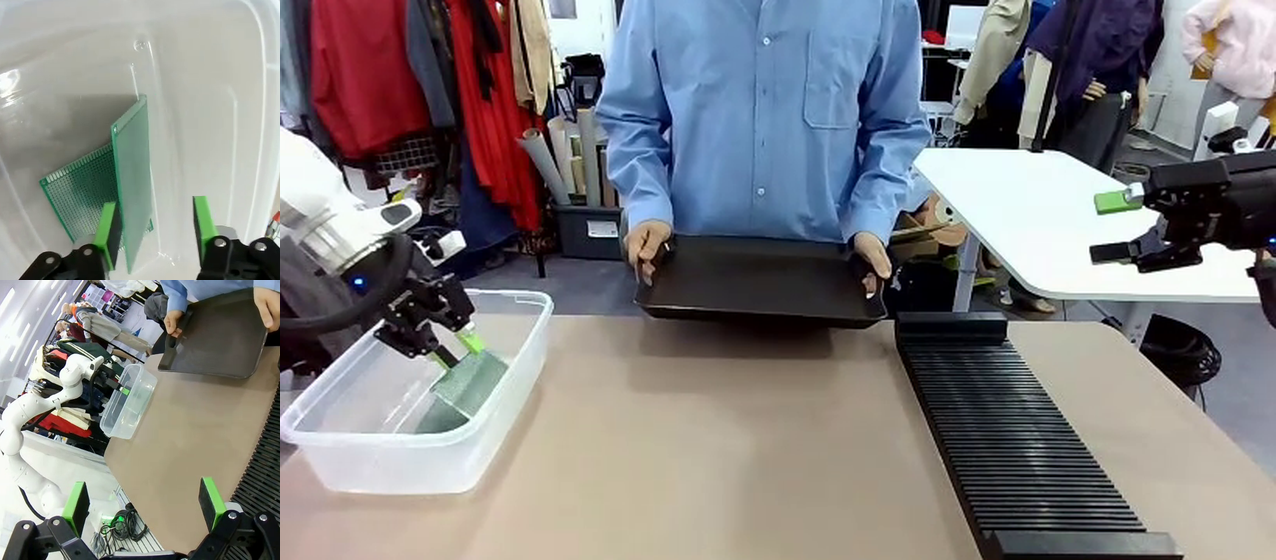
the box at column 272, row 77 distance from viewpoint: 14.1 cm
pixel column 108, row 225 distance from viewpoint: 12.2 cm
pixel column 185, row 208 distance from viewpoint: 27.9 cm
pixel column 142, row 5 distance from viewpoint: 17.9 cm
